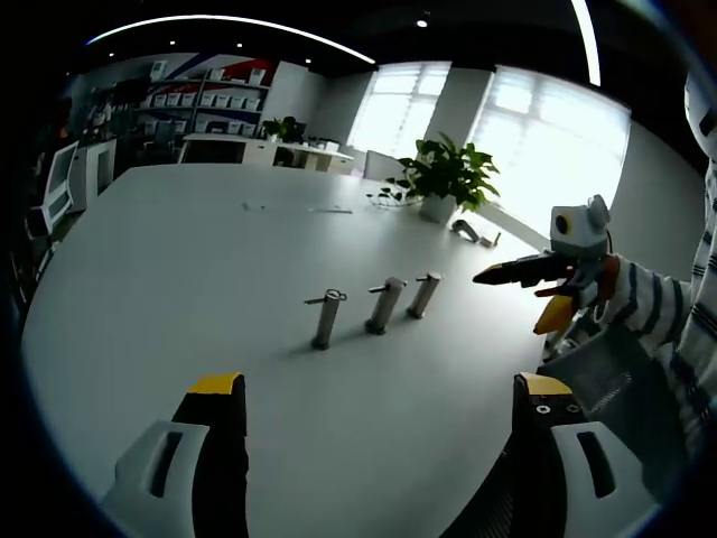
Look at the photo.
**What is the true 3D distance from point (285, 409) to point (500, 156)?
(A) 1.55 m
(B) 2.83 m
(C) 0.46 m
(D) 0.84 m**
B

**Is it the case that point (500, 156) is closer to the camera than point (215, 391)?
(A) No
(B) Yes**
A

**I want the one farther from the camera, point (483, 127) or point (285, 409).
(A) point (483, 127)
(B) point (285, 409)**
A

**Please tell me whether point (402, 372) or point (345, 81) is farther from the camera.
(A) point (345, 81)
(B) point (402, 372)**
A

